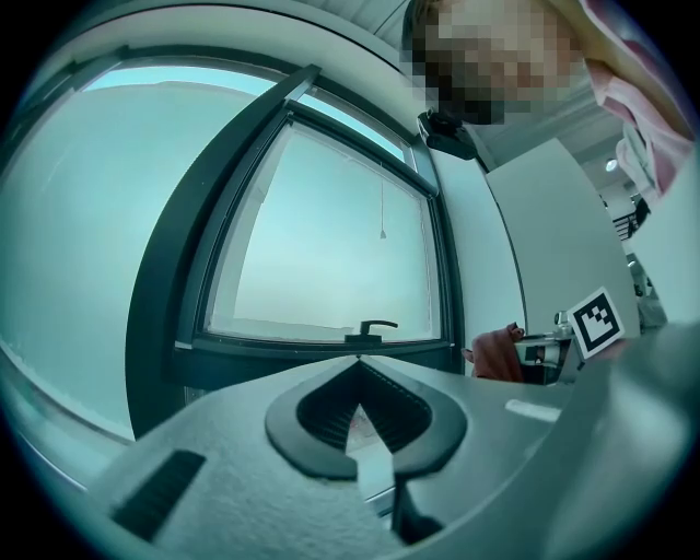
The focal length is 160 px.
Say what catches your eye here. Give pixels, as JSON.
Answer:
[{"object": "shared window", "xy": [328, 220]}]

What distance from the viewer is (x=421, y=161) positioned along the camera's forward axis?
95.9 cm

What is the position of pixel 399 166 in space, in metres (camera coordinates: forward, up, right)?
(0.654, 0.501, 0.213)

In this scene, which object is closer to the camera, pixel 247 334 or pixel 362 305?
pixel 247 334

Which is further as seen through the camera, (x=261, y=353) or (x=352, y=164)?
(x=352, y=164)

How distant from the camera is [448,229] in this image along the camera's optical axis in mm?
741

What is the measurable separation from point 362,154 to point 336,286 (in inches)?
21.59

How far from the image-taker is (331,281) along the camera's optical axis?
0.470m

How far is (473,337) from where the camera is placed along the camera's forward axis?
1.916ft

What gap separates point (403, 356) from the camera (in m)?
0.453

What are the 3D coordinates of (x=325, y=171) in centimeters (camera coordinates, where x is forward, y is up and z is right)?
(54.8, 39.3, -10.1)

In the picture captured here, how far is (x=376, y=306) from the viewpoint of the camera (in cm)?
53.5

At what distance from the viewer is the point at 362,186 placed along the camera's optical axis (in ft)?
2.080

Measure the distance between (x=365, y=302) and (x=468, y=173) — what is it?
90.4 cm

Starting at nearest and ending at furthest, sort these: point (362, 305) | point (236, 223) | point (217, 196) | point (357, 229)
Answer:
point (217, 196) → point (236, 223) → point (362, 305) → point (357, 229)

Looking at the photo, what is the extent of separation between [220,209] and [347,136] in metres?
0.541

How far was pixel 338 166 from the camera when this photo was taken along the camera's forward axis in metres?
0.589

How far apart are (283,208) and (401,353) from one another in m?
0.547
